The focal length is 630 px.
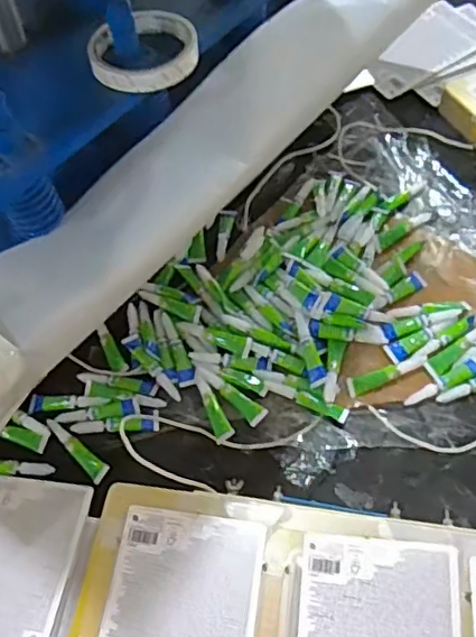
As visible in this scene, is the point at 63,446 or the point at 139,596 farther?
the point at 63,446

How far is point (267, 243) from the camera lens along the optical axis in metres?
0.69

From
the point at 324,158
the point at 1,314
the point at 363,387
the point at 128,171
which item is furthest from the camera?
the point at 324,158

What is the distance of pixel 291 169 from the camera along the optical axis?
77.6 cm

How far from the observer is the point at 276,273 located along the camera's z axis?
0.67 meters

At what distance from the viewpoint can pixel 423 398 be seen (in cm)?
59.7

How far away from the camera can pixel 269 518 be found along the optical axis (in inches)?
19.87

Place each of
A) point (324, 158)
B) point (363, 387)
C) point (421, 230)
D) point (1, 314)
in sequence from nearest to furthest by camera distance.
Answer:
point (1, 314) < point (363, 387) < point (421, 230) < point (324, 158)

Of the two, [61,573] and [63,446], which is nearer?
[61,573]

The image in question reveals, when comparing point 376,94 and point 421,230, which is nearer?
point 421,230

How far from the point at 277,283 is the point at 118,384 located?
0.19 metres

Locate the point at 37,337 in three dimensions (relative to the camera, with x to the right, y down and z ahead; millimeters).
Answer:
(-153, 14, 478)

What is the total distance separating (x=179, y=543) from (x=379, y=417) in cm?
21.7

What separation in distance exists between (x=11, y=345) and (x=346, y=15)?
1.522ft

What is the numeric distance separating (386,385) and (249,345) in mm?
137

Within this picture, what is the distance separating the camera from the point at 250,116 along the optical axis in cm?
57.9

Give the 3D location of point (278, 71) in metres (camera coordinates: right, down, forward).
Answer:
(0.037, -0.231, 0.602)

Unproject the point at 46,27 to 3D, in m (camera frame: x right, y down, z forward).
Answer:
(-0.171, -0.259, 0.567)

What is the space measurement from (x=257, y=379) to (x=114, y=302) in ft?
0.55

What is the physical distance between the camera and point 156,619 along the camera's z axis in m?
0.47

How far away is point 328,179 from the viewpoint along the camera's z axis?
2.473 feet

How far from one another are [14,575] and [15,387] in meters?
0.16

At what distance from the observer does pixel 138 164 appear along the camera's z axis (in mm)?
545
